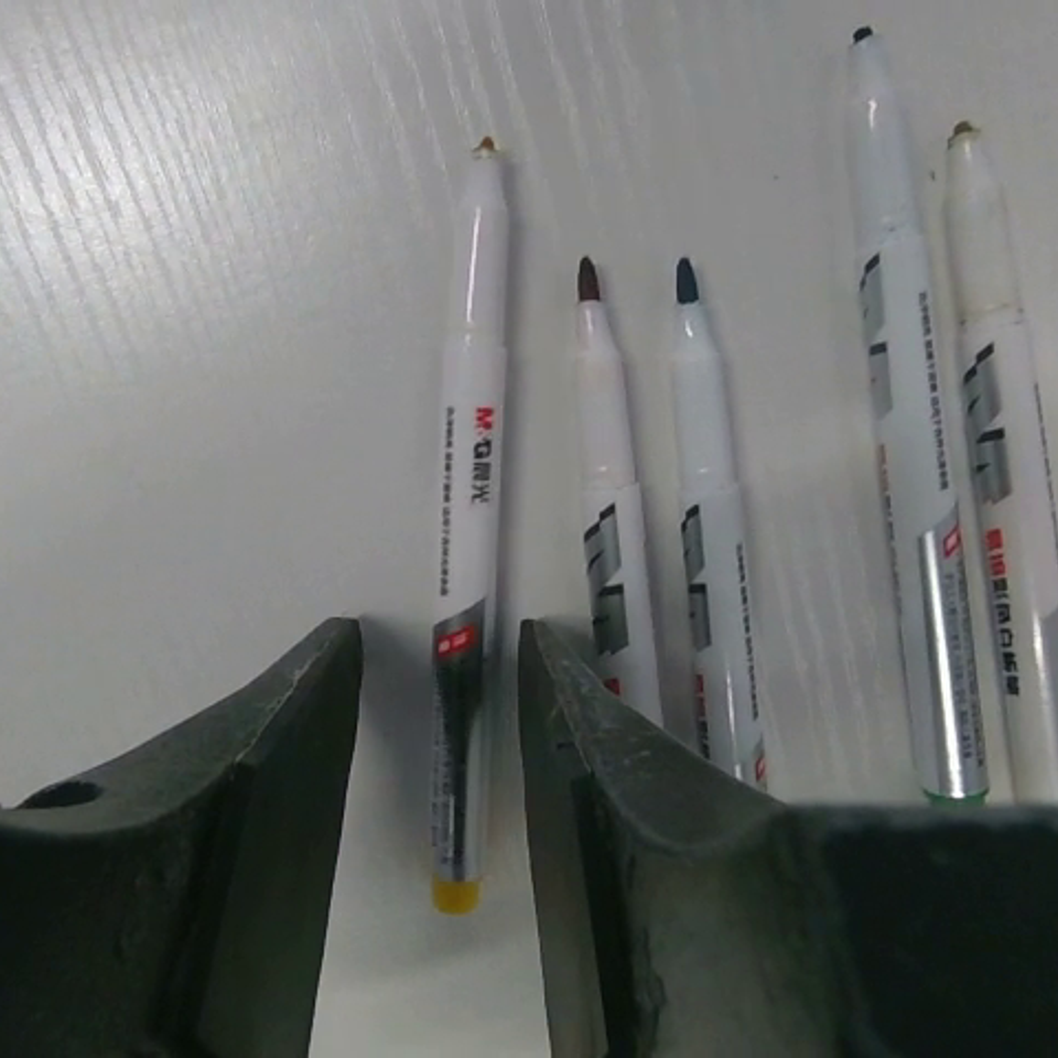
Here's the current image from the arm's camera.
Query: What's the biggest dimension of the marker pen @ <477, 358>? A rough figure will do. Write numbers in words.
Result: thirteen centimetres
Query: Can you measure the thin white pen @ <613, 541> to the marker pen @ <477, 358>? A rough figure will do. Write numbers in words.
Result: four centimetres
